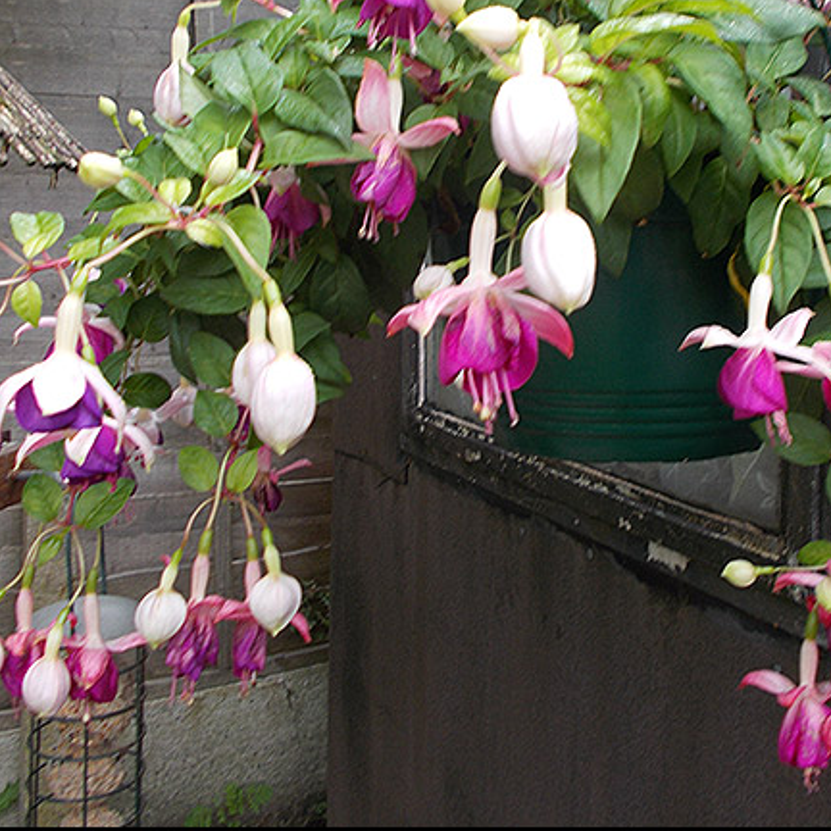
Question: I'm wondering how far the point at (560, 437) is from the fuchsia flower at (487, 327). I need it in inches. Answer in a sentence.
Answer: My estimate is 9.2 inches.

Question: Which sits in front relative to the camera, the green leaf at (610, 154) or the point at (560, 437)? Answer in a sentence.
Answer: The green leaf at (610, 154) is the nearer one.

Question: Say the depth of the fuchsia flower at (487, 327). I need it in inches. Tell me briefly.
Answer: About 17.7 inches from the camera.

